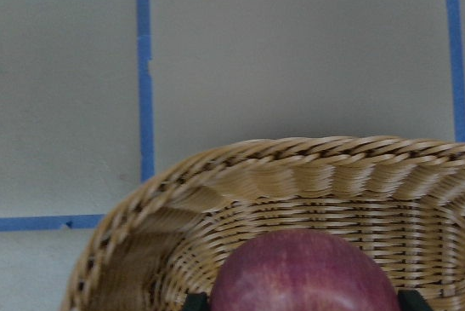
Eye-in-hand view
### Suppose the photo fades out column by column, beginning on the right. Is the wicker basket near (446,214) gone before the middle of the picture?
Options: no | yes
yes

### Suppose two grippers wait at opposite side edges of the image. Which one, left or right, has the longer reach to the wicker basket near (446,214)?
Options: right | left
left

